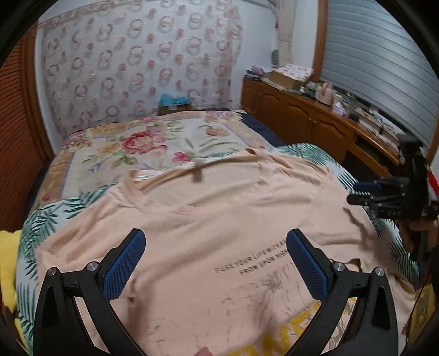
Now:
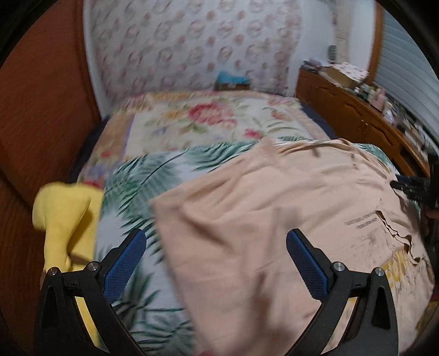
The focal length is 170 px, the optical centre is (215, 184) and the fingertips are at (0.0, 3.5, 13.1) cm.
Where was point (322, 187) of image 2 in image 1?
[186, 225]
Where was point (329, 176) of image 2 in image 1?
[206, 206]
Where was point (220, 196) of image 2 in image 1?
[73, 247]
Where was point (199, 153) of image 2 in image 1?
[76, 200]
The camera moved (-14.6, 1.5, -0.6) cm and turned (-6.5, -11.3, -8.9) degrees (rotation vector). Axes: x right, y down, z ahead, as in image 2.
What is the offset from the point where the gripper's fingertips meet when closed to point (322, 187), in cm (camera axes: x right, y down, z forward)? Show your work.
Same point in image 1: (186, 225)
Lens distortion: too large to triangulate
Estimated depth: about 19.9 cm
Right of the camera: about 14.6 cm
Down from the camera: about 0.4 cm
From the fingertips = (right, down, depth) - fingertips = (14.6, 0.4, 19.9) - (0.0, 3.5, 13.1) = (14.6, -3.1, 6.8) cm
Between the fingers? no
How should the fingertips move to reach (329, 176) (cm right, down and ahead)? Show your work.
Same point in image 1: (206, 206)
Lens distortion: too large to triangulate
Estimated depth: about 21.5 cm
Right of the camera: about 17.3 cm
Down from the camera: about -1.3 cm
From the fingertips = (right, down, depth) - fingertips = (17.3, -1.3, 21.5) - (0.0, 3.5, 13.1) = (17.3, -4.8, 8.4) cm
Between the fingers? no
